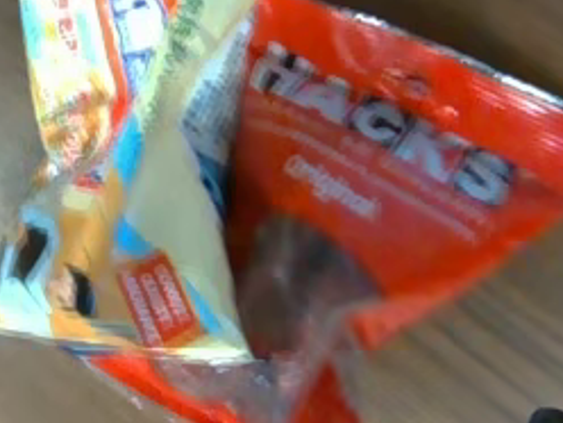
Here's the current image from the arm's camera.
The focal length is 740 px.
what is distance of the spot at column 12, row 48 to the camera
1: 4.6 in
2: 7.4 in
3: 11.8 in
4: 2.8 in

3

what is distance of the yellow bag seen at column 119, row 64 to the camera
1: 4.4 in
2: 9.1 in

2

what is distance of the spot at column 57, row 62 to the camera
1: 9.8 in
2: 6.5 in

1

